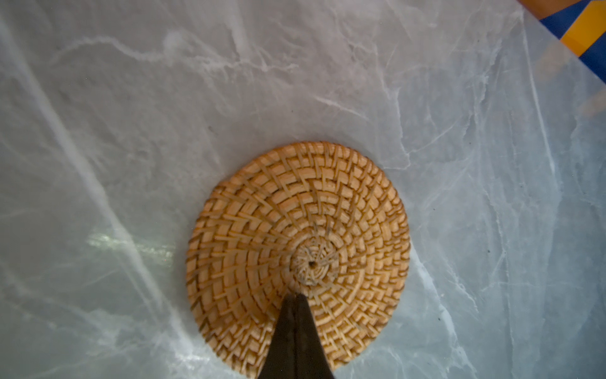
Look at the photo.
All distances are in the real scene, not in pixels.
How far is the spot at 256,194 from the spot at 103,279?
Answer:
65 mm
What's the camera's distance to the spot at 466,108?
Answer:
121 mm
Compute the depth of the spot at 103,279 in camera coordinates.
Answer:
81 mm
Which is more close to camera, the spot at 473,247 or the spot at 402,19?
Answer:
The spot at 402,19
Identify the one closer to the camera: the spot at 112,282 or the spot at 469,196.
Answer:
The spot at 112,282
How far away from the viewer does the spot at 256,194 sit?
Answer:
89 mm
